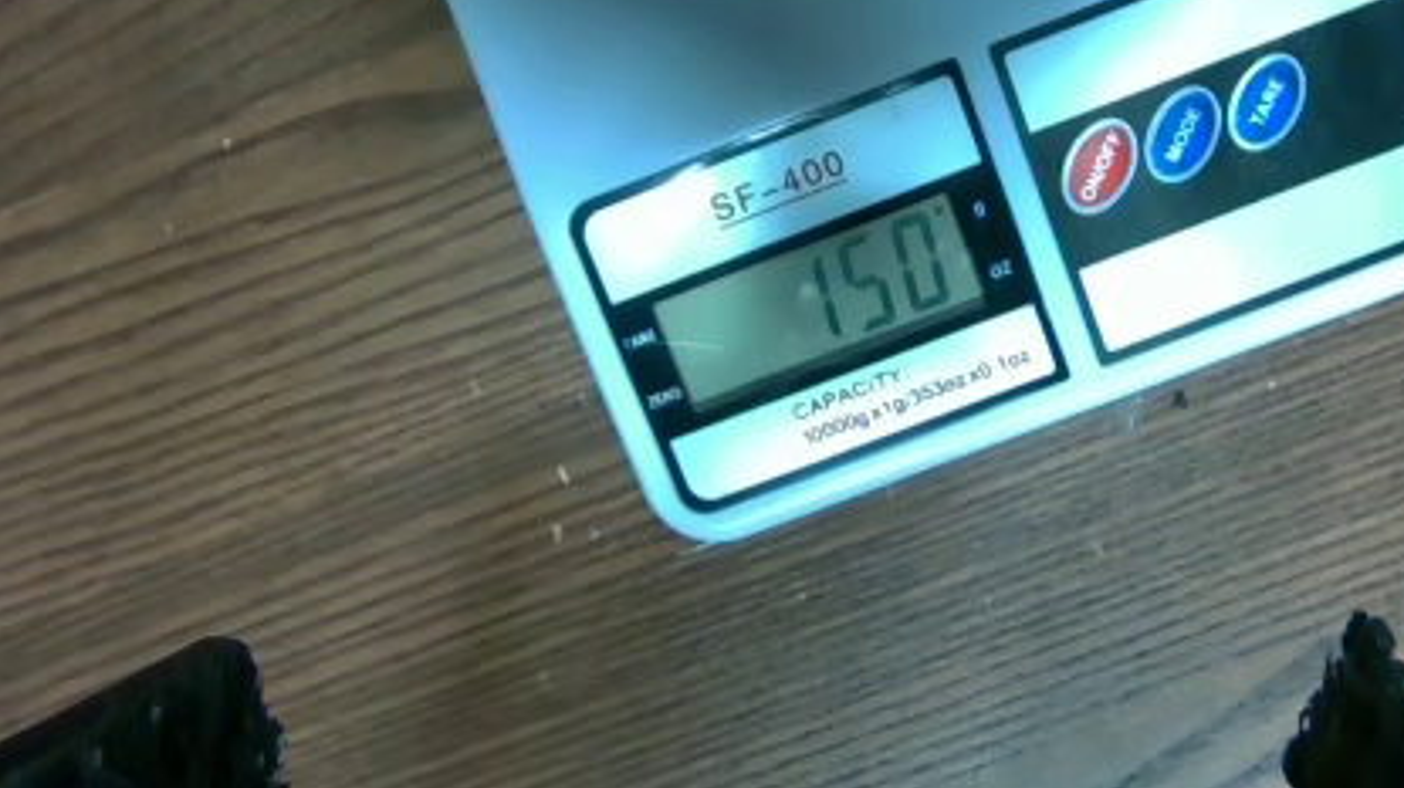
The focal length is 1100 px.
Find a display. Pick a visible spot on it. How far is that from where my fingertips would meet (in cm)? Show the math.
Where the fingertips would meet: pixel (798, 706), depth ≈ 9.5 cm
Display: pixel (884, 279), depth ≈ 18.1 cm
Forward = object depth − fingertip depth = 18.1 − 9.5 = 8.6 cm
Right of the fingertips ≈ 1.3 cm
Down from the fingertips ≈ -4.0 cm
Straight-line distance = √(forward² + right² + down²) = √(8.6² + 1.3² + (-4.0)²) = 9.6 cm
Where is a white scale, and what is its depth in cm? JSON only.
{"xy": [935, 197], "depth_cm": 17.9}
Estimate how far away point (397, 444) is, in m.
0.203
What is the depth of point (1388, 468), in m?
0.197
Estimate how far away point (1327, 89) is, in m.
0.177
